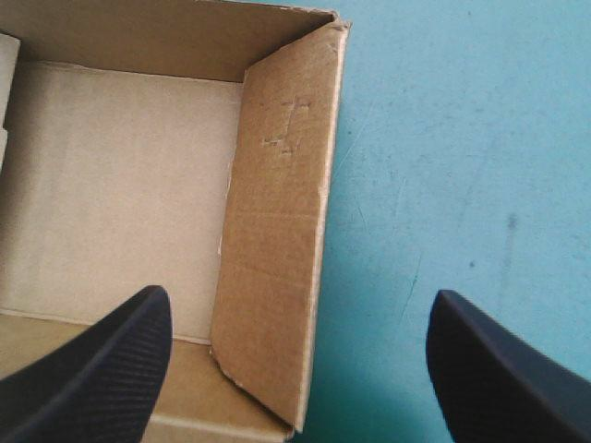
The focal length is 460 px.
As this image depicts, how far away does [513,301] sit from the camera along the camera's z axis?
0.938 ft

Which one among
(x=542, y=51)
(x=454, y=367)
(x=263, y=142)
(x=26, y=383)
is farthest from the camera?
(x=542, y=51)

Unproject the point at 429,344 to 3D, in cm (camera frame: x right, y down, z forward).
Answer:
(3.6, 3.8, 12.1)

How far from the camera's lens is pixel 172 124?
317mm

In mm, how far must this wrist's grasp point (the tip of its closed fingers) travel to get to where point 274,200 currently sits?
114

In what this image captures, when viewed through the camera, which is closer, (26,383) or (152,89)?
(26,383)

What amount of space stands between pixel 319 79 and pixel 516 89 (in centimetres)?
16.4

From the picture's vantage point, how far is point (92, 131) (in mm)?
319

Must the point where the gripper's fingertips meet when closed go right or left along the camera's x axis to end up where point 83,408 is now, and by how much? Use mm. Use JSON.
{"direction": "left", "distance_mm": 36}

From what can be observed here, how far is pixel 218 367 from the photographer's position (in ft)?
0.838

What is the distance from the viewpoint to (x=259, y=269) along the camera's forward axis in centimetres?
23.4

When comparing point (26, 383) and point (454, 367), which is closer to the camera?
point (26, 383)

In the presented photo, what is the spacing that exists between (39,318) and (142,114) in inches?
5.98

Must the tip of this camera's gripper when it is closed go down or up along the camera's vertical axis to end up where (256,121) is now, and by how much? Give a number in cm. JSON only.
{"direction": "up", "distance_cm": 7.8}

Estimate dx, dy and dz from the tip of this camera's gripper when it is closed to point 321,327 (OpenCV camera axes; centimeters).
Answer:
(1.6, 4.9, 17.0)

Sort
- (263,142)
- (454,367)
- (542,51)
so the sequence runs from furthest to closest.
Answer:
(542,51)
(263,142)
(454,367)

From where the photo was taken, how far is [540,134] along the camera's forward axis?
0.301m

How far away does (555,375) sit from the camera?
0.265 feet

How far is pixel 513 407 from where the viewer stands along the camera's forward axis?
0.079 m

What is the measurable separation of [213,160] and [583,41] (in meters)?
0.261

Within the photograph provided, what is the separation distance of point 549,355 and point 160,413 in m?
0.229

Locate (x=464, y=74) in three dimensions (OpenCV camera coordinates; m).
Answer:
(0.115, -0.085, 0.310)

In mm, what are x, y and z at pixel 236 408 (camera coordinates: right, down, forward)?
(-26, 94, 206)

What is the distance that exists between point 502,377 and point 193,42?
24.1 cm

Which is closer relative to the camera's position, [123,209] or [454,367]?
[454,367]

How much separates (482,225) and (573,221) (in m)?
0.056

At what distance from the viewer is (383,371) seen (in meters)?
0.286
